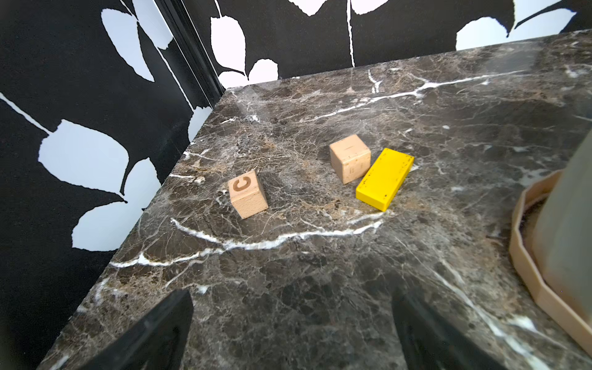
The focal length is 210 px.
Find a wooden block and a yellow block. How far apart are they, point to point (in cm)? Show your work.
Wooden block: at (247, 194), depth ≈ 19.5 cm
Yellow block: at (377, 189), depth ≈ 18.2 cm
Gap in the image plane ≈ 11.6 cm
Depth gap = 19.5 - 18.2 = 1.3 cm
Total distance = √(gap in the image plane² + depth gap²) = √(11.6² + 1.3²) = 11.7 cm
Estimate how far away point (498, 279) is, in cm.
13.4
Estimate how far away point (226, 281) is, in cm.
17.8
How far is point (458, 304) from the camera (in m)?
0.132
